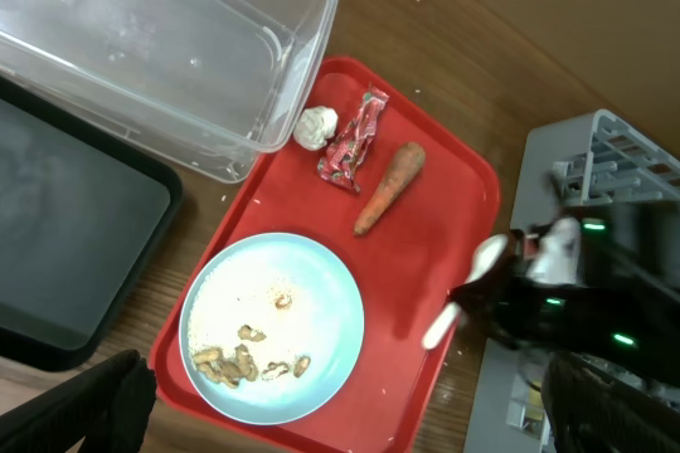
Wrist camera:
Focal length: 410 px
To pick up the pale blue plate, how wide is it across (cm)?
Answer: 18.3 centimetres
